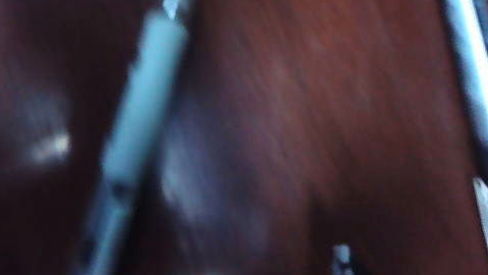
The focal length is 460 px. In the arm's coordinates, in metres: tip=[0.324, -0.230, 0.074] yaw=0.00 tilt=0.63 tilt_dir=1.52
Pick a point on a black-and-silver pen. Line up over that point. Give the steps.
Black-and-silver pen: pixel (478, 55)
Spot straight below the gripper: (156, 229)
Offset right in the image ≈ 0.085 m
Offset up in the image ≈ 0.048 m
Image right, in the arm's axes = (cos(yaw), sin(yaw)) = (cos(0.00), sin(0.00)) = (1.000, 0.000)
Image up, in the arm's axes = (-sin(yaw), cos(yaw)) = (0.000, 1.000)
Move = offset right × image right + offset up × image up = 0.085 × (1.000, 0.000) + 0.048 × (0.000, 1.000) = (0.085, 0.048) m
Goal = tip + move = (0.324, -0.230) + (0.085, 0.048) = (0.409, -0.182) m
Distance to move = √(0.085² + 0.048²) = 0.098 m
Lined up already (within 0.02 m)? 0.098 ≥ 0.02, so no
